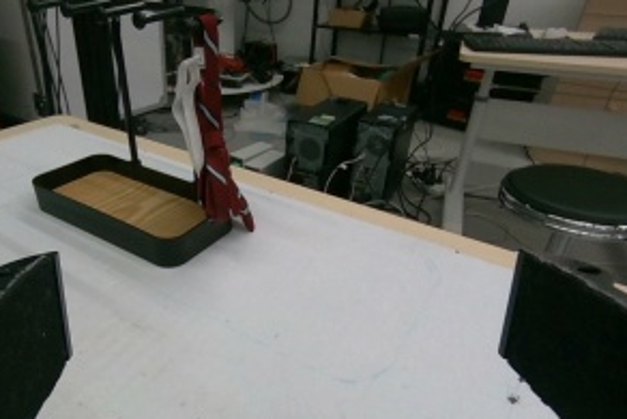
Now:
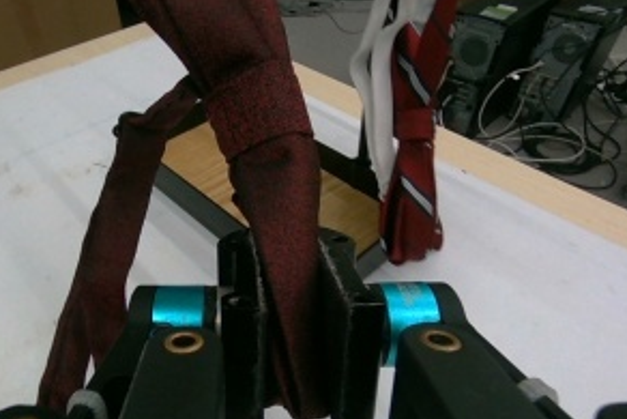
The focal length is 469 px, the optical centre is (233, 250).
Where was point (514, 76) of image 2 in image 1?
[343, 166]
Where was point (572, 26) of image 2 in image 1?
[376, 129]
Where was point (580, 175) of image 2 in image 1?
hidden
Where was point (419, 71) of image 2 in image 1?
[209, 108]
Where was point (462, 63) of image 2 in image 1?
[303, 158]
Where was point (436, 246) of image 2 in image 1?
[248, 224]
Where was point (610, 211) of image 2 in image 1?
[364, 209]
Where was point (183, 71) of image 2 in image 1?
[69, 148]
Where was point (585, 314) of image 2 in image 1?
[339, 253]
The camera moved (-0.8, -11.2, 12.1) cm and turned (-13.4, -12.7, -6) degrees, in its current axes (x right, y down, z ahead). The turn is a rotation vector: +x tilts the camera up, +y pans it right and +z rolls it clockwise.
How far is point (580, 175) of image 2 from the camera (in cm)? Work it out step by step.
In image 1: hidden, so can't triangulate
Estimated depth ≈ 132.3 cm
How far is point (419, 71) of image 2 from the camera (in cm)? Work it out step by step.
In image 1: (209, 108)
Lens distortion: small
Corrected for the turn = (209, 108) rotated by (13.4, 12.7, 6) degrees = (341, -24)
Shift in y = -24 − 71 = -95 px
Pixels from centre = -24 − 250 = -274 px
Depth = (focal length × move down − pixels from centre × move ahead) ÷ shift = (469 × (-11.2) − (-274) × 12.1) ÷ (-95) = (-5252.8 − (-3315.4)) ÷ (-95) = -1937.4 ÷ (-95) = 20.4 cm
